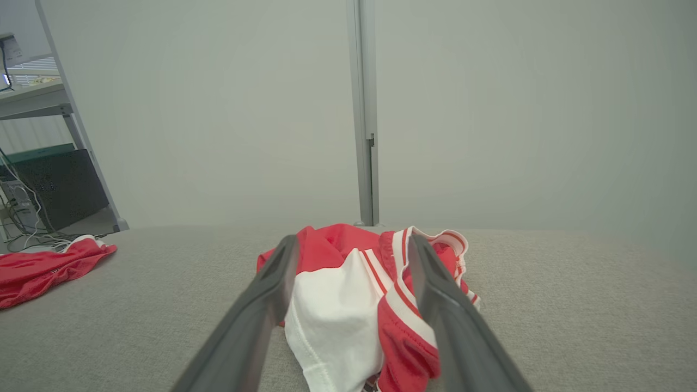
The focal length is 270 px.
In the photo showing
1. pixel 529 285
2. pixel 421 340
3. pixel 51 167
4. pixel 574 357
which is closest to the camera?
pixel 421 340

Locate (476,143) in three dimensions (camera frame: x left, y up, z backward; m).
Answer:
(-0.318, 0.186, -0.662)

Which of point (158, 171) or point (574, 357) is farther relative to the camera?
point (158, 171)

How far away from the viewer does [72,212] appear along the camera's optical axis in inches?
65.32

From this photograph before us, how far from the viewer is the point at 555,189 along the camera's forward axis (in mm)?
659

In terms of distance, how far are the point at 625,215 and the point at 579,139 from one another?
0.777 feet

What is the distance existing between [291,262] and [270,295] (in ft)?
0.058

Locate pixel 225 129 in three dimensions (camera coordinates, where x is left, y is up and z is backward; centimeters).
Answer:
(37.2, 26.9, -80.8)

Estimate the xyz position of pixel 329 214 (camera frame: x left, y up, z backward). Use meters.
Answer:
(0.058, 0.011, -0.850)

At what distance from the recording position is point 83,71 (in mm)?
824

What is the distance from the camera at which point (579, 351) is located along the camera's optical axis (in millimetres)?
222

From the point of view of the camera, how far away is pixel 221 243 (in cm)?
47.0

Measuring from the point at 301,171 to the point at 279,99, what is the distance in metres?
0.208

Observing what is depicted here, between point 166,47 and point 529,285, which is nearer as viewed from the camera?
point 529,285

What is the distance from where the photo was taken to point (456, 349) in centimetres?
6.4

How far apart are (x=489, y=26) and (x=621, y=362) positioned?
648 millimetres

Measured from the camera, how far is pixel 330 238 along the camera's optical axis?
0.353m

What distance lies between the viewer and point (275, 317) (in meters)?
0.081

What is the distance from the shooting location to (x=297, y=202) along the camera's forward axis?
2.804 feet

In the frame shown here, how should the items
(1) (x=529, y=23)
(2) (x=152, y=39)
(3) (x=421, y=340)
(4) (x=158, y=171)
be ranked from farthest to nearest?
(4) (x=158, y=171)
(2) (x=152, y=39)
(1) (x=529, y=23)
(3) (x=421, y=340)

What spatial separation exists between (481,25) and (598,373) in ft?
2.171

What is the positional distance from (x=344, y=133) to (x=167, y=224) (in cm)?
76.4

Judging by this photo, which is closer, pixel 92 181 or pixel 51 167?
pixel 51 167
